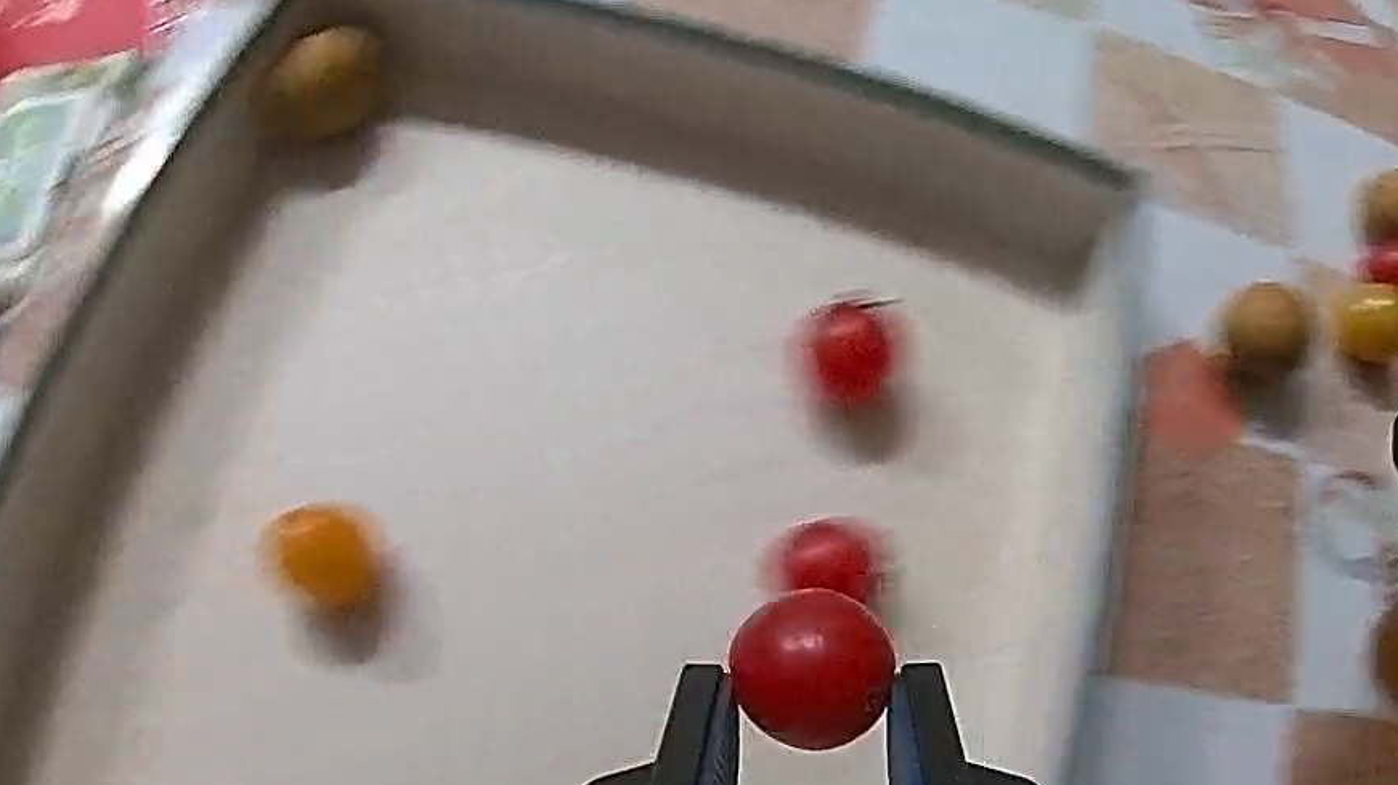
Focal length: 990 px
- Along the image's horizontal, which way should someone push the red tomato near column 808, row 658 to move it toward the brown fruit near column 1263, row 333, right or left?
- Right.
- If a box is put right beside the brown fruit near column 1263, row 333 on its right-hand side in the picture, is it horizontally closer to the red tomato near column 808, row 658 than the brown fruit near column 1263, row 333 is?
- No.
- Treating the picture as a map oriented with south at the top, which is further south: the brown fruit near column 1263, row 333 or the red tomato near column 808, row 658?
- The brown fruit.
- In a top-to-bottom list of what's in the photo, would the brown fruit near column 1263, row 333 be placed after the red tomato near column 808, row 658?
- No.
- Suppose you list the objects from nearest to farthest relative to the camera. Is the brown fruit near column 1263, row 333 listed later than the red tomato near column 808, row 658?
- Yes.
